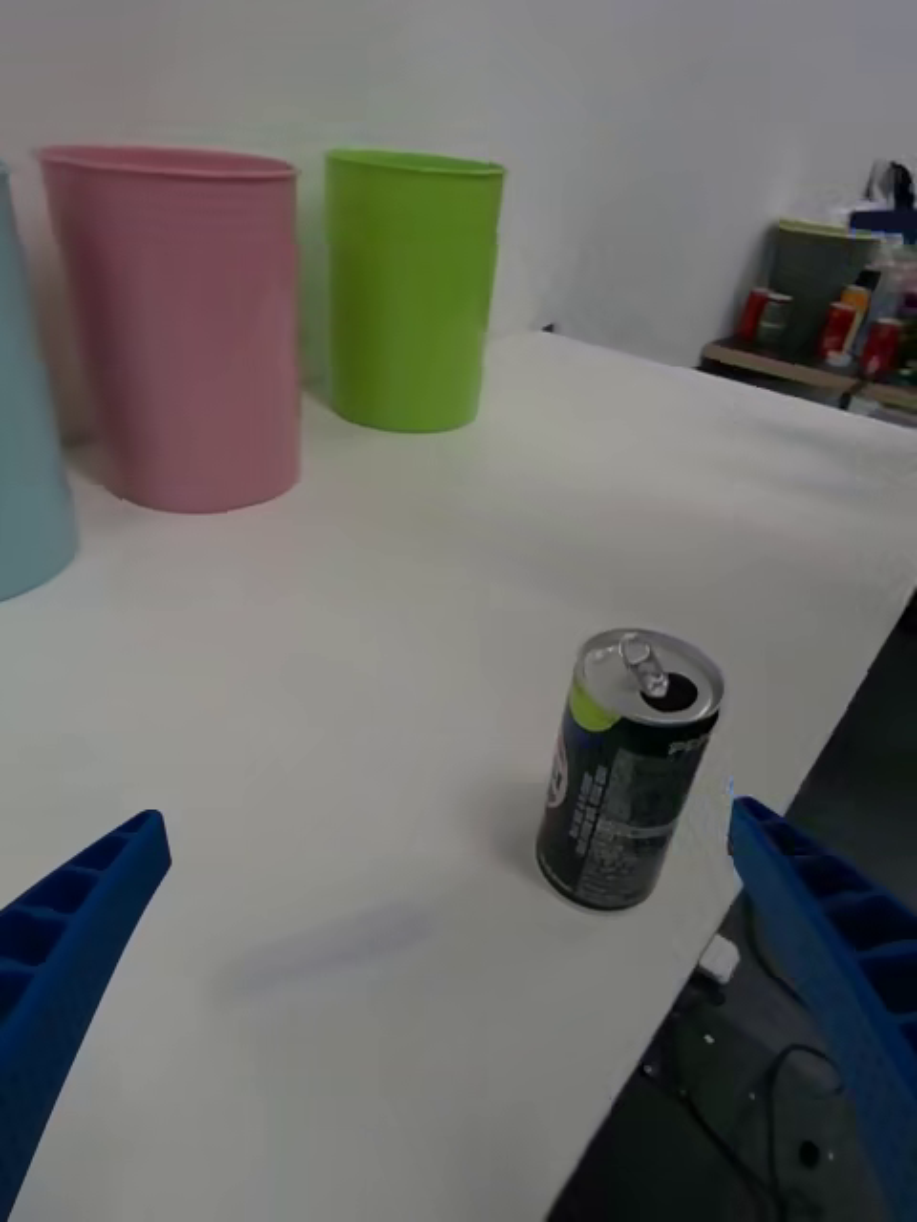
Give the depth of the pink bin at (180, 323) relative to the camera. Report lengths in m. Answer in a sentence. From the lens, the pink bin at (180, 323) is about 0.480 m away.
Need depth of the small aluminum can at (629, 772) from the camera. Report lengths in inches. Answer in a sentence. The small aluminum can at (629, 772) is at a depth of 10.0 in.
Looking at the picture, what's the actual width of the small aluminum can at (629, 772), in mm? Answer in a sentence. Edge to edge, the small aluminum can at (629, 772) spans 49 mm.
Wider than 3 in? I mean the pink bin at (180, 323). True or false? true
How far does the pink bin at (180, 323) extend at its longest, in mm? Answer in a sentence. At full length, the pink bin at (180, 323) measures close to 265 mm.
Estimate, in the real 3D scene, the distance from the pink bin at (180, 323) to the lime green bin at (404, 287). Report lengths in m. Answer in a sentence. Going straight from the pink bin at (180, 323) to the lime green bin at (404, 287) covers 0.233 m.
